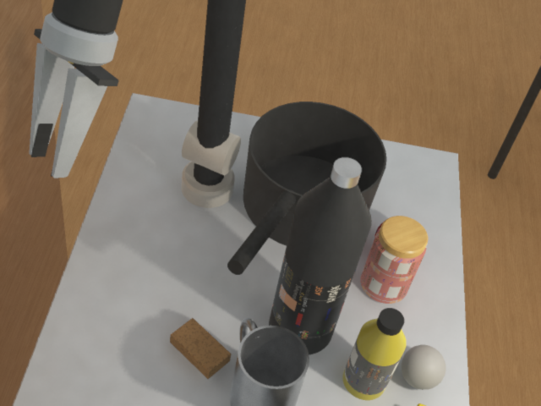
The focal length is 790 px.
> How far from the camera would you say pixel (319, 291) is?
Around 0.92 meters.
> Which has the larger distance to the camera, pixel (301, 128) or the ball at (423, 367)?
Pixel (301, 128).
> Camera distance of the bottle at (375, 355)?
Around 0.93 meters.
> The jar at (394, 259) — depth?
Around 1.03 meters.
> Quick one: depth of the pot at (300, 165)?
Around 1.26 meters.
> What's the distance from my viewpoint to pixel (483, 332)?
Around 2.00 meters.
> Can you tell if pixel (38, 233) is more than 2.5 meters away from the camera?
No.
